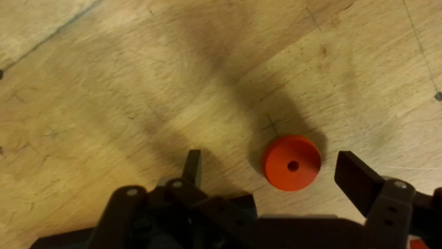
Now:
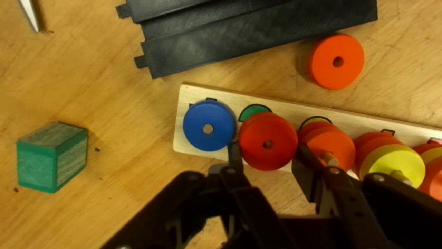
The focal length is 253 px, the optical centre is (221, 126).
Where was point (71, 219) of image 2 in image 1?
out of view
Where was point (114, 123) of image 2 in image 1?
out of view
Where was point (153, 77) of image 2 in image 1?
out of view
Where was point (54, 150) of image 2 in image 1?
out of view
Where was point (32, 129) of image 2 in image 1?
out of view
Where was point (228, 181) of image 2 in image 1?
on the gripper
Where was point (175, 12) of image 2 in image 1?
out of view
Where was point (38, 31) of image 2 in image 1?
out of view
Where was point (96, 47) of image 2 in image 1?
out of view
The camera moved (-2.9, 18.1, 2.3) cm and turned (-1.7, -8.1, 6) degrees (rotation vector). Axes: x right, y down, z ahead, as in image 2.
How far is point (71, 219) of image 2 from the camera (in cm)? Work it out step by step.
In image 1: out of view, so can't triangulate
Estimated depth: about 23.9 cm
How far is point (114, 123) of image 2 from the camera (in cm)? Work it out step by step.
In image 1: out of view, so can't triangulate
Estimated depth: about 20.4 cm
